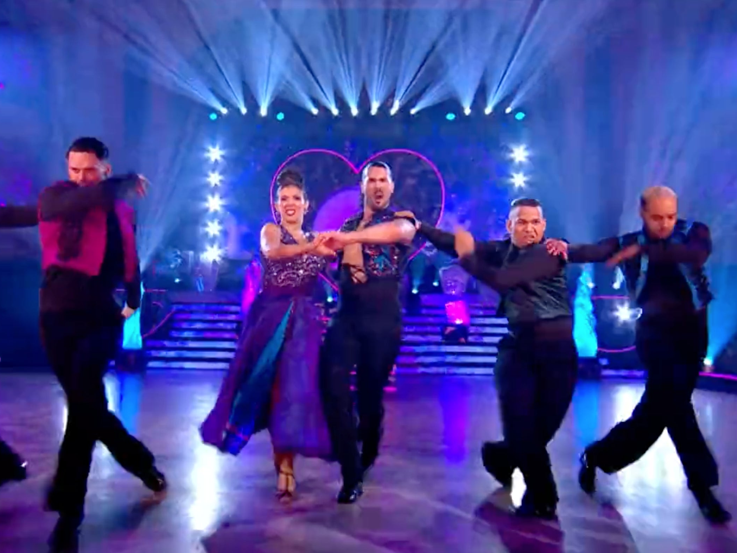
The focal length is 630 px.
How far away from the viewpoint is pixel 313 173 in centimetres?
1722

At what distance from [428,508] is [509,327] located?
0.98m

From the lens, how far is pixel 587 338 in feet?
33.8

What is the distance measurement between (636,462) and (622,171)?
1163cm

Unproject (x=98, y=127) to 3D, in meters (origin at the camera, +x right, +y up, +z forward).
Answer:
(-5.79, 3.21, 13.30)

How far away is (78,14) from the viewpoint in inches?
456

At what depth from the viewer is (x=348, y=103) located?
1712cm

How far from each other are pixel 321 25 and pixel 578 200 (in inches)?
289

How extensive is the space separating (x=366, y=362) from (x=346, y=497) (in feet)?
2.21

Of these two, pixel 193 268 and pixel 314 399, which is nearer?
pixel 314 399

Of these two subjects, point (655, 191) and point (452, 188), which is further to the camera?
point (452, 188)

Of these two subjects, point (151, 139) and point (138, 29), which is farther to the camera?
point (151, 139)

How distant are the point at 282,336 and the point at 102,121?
480 inches

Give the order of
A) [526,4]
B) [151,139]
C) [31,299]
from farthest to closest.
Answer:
[151,139] → [526,4] → [31,299]

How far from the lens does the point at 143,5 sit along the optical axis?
1212 cm

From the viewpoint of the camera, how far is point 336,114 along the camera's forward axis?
681 inches

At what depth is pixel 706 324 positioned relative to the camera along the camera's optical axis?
315 cm

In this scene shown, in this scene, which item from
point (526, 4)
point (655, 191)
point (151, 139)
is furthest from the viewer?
point (151, 139)

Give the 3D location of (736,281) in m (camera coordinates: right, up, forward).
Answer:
(5.70, -0.08, 10.01)

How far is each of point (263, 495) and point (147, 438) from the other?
6.30ft

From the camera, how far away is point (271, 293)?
3.34 metres

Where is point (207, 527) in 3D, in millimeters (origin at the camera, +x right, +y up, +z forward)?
(-679, -1054, 2626)

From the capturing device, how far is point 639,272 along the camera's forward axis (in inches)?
127
